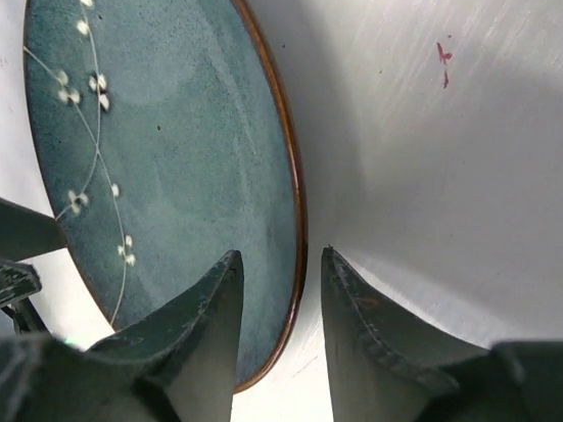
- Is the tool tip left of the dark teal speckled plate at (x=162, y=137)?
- nope
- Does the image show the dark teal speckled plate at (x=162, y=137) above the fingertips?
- yep
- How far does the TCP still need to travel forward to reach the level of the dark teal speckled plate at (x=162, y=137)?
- 7.0cm
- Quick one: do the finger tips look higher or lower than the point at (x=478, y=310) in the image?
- higher
